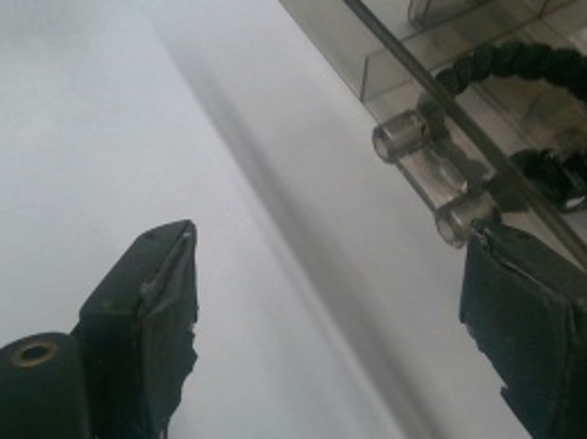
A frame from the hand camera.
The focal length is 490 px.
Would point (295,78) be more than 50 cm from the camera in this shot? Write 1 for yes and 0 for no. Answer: 0
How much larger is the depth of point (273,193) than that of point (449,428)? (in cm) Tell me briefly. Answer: Estimated 4.2 cm.
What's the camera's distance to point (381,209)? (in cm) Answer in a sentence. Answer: Its depth is about 19.8 cm.
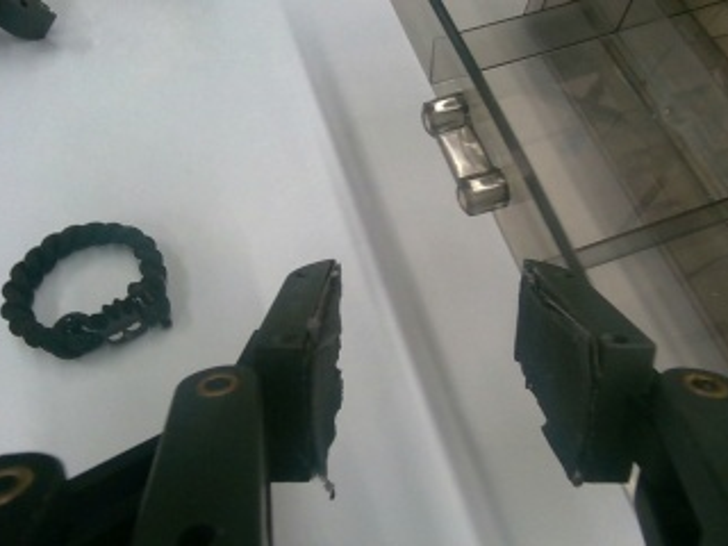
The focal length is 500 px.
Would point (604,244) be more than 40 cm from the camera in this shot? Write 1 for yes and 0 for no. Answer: 0
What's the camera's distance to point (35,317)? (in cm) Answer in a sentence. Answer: Its depth is about 18.2 cm.
